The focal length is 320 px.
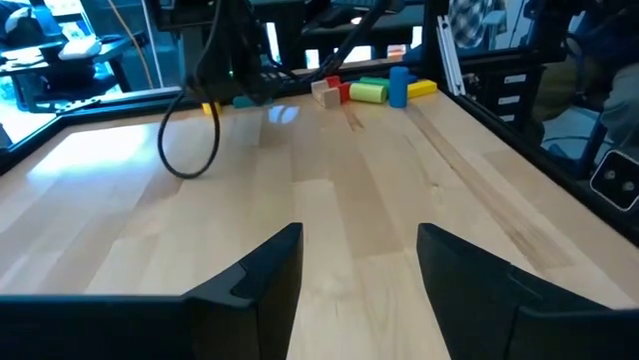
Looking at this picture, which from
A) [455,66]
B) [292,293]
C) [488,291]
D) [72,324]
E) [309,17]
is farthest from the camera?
[309,17]

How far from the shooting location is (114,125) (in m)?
0.585

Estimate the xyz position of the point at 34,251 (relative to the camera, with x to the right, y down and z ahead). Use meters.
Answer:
(-0.290, 0.068, 0.322)

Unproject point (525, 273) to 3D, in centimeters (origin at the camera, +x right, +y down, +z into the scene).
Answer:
(4.4, 2.0, 7.0)

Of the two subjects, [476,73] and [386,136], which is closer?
[386,136]

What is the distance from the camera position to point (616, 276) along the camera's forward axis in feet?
0.786

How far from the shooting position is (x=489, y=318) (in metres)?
0.066

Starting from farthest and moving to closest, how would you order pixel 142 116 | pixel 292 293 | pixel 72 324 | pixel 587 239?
1. pixel 142 116
2. pixel 587 239
3. pixel 292 293
4. pixel 72 324

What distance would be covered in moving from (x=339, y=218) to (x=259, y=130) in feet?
0.818

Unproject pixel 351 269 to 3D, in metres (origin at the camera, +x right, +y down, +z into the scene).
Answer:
(0.024, 0.071, 0.268)

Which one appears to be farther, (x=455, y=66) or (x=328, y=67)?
(x=328, y=67)

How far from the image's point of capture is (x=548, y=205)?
308 mm

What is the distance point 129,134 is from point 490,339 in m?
0.610

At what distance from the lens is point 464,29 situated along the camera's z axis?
7.538 ft

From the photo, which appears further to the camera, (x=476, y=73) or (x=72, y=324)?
(x=476, y=73)

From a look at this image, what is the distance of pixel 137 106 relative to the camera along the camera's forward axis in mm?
615

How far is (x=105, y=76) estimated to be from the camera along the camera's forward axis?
229.1cm

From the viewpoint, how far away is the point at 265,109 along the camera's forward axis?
0.576 m

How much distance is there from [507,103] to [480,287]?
719 mm

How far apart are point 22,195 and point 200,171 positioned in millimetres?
234

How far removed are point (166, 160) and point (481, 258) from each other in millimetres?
441

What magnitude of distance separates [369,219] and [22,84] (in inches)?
114.57

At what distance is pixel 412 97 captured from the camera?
56.0 centimetres
